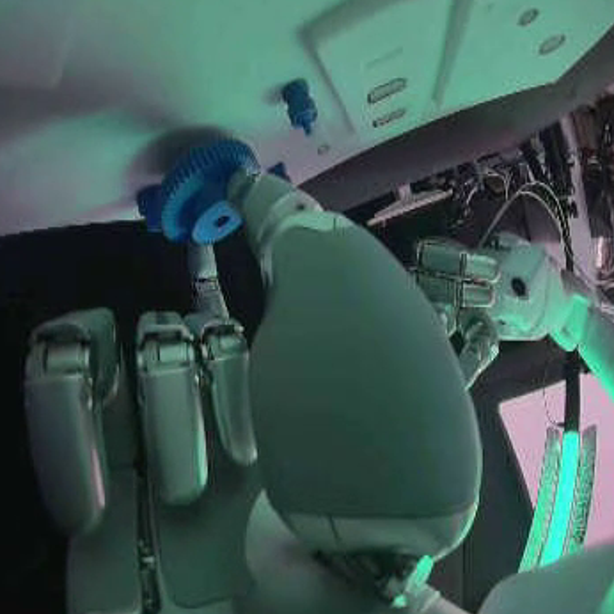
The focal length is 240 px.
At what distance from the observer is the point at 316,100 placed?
0.109m

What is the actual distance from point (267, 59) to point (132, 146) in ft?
0.220

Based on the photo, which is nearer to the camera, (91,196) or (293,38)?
(293,38)

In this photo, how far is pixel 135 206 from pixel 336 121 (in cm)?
14.3

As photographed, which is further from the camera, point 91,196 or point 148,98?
point 91,196

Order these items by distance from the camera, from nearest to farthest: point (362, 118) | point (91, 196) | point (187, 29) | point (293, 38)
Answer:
point (187, 29), point (293, 38), point (91, 196), point (362, 118)

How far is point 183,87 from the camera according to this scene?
0.216 ft

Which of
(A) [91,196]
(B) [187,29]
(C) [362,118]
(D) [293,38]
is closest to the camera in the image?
(B) [187,29]

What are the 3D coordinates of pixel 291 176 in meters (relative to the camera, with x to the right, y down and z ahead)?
(-0.013, -0.099, 0.215)

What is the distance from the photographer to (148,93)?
5.9 cm

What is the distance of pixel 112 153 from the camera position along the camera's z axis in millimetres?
74

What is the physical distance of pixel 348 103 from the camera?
10.9 cm

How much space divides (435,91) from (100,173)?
0.202 metres

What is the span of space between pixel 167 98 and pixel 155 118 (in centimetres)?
1.1

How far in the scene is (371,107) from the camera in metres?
0.120

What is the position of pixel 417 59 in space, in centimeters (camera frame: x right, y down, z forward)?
(5.8, -9.2, 8.5)

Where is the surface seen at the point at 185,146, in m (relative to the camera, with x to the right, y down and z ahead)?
(-0.061, -0.067, 0.101)

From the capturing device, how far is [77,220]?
0.329ft

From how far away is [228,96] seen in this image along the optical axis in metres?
0.082

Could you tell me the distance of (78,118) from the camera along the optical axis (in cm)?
4.7

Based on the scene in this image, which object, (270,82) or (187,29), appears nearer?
(187,29)

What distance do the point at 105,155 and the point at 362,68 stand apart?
0.390ft
